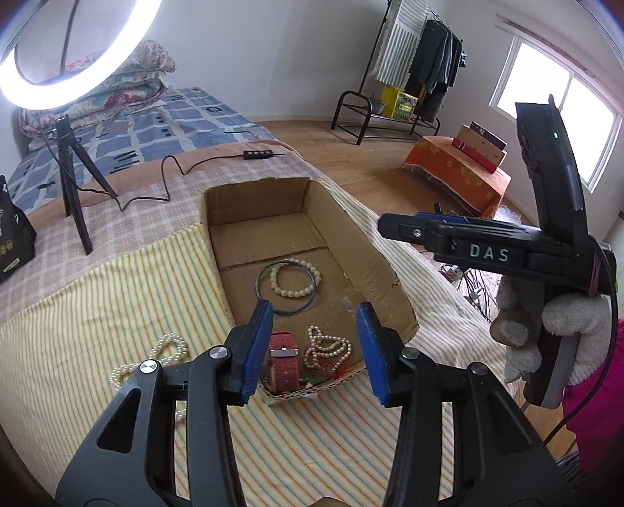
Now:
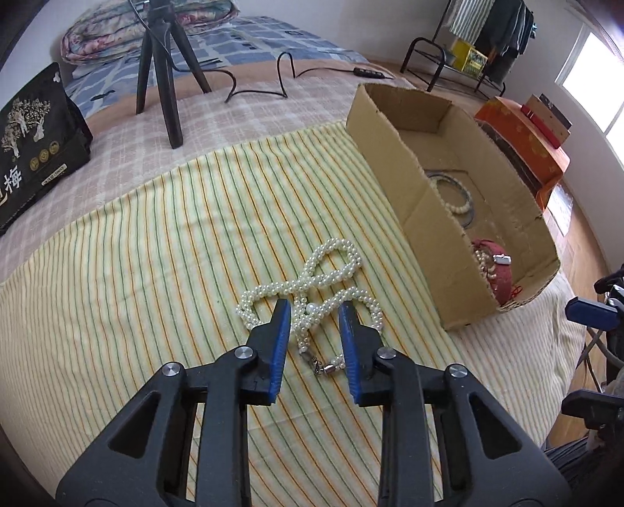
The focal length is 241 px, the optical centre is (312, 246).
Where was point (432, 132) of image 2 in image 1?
[296, 212]
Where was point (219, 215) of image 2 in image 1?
[105, 315]
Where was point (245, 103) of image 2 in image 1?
[136, 210]
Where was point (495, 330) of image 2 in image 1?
[337, 404]
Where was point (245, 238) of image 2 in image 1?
[118, 332]
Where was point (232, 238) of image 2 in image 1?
[112, 332]
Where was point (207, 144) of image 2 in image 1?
[103, 255]
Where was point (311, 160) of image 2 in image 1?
[168, 265]
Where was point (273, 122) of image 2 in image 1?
[151, 230]
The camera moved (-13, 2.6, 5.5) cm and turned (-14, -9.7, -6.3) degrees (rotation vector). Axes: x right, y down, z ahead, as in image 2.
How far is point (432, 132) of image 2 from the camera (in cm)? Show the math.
Match in image 1: (296, 212)
Lens distortion: too large to triangulate
Depth ≈ 29.7 cm
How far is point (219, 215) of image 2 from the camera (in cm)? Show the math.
Match in image 1: (105, 315)
Lens distortion: too large to triangulate
Depth ≈ 18.0 cm
